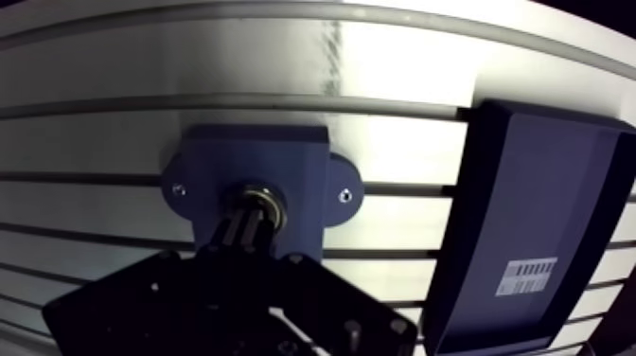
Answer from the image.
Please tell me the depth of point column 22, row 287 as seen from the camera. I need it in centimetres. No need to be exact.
~26 centimetres
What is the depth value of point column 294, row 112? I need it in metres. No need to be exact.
~0.19 metres
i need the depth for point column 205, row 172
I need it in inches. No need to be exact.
~7 inches
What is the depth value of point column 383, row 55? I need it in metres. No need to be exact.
~0.18 metres
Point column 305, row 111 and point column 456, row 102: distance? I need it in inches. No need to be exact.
~3 inches
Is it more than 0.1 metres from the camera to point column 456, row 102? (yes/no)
Yes
